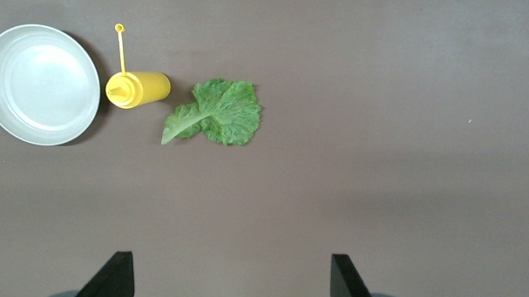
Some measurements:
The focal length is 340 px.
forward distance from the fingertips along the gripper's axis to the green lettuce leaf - 40.4 cm.
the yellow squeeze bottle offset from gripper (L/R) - Left by 14.7 cm.
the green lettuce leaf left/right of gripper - Left.
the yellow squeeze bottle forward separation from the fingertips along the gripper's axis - 27.5 cm.
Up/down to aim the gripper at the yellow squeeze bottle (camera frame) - Up.
